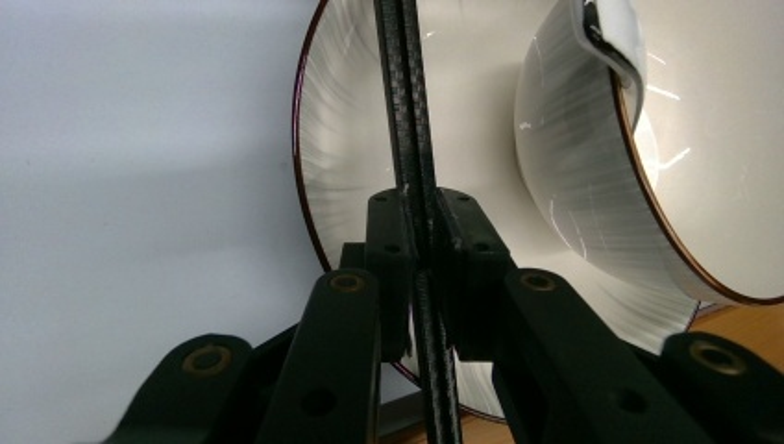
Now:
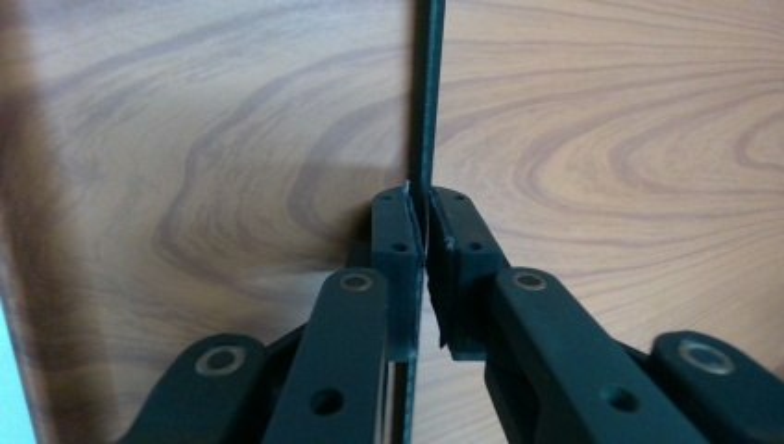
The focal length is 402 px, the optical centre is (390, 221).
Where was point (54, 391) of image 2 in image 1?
out of view
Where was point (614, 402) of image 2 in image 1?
on the gripper
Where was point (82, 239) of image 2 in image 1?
out of view
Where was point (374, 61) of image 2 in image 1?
out of view
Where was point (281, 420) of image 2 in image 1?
on the gripper
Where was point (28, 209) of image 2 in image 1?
out of view
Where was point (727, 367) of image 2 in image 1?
on the gripper
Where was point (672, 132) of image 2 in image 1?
out of view
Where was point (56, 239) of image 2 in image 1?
out of view
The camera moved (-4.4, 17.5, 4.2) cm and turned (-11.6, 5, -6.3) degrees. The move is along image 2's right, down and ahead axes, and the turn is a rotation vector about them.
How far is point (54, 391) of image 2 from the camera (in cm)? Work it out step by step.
Match in image 1: out of view, so can't triangulate
Depth ≈ 8.0 cm
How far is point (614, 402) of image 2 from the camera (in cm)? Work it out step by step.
Match in image 1: it moves with the camera, so can't triangulate
Depth ≈ 5.1 cm
